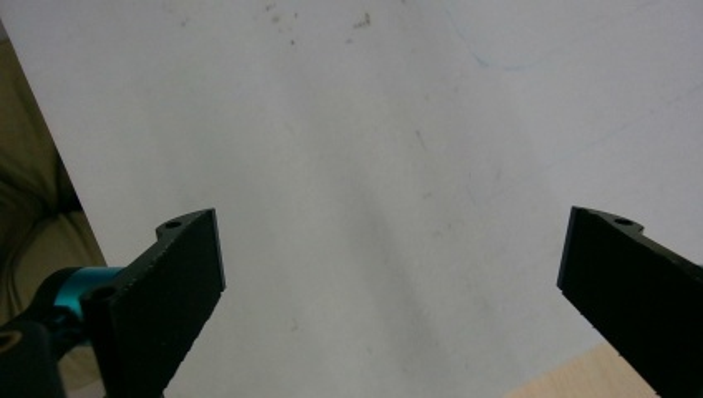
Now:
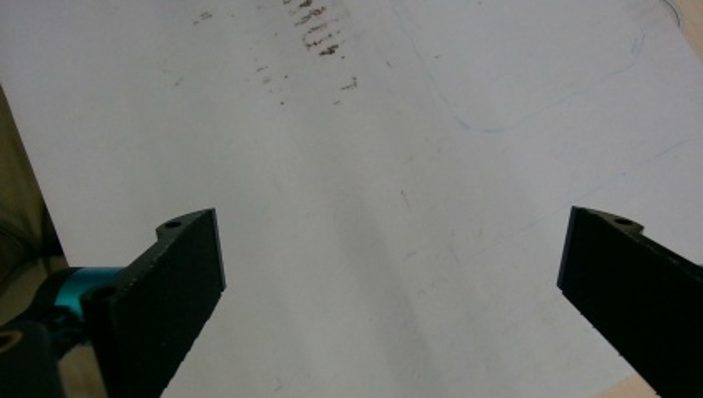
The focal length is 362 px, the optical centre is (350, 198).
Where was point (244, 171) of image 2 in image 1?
[255, 113]
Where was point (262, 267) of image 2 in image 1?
[276, 210]
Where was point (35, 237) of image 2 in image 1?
[50, 194]
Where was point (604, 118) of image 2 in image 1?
[632, 53]
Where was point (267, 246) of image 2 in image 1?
[281, 188]
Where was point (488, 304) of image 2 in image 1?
[505, 245]
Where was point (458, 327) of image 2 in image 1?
[474, 268]
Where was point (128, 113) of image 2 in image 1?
[135, 56]
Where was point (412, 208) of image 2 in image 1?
[427, 149]
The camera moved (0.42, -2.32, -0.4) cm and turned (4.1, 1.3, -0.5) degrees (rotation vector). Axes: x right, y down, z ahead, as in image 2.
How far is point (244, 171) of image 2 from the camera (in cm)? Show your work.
In image 1: (255, 113)
Lens distortion: small
Corrected for the turn = (255, 113) rotated by (-4.1, -1.3, 0.5) degrees = (248, 139)
Shift in y = 139 - 171 = -32 px
Pixels from centre = 139 - 198 = -59 px
Depth = (focal length · move down - pixels from centre · move ahead) / shift = (362 · (-2.32) - (-59) · (-0.4)) / (-32) = (-839.84 - 23.6) / (-32) = -863.44 / (-32) = 27.0 cm
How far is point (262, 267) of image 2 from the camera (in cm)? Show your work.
In image 1: (276, 210)
Lens distortion: small
Corrected for the turn = (276, 210) rotated by (-4.1, -1.3, 0.5) degrees = (267, 235)
Shift in y = 235 - 267 = -32 px
Pixels from centre = 235 - 198 = 37 px
Depth = (focal length · move down - pixels from centre · move ahead) / shift = (362 · (-2.32) - 37 · (-0.4)) / (-32) = (-839.84 - (-14.8)) / (-32) = -825.04 / (-32) = 25.8 cm
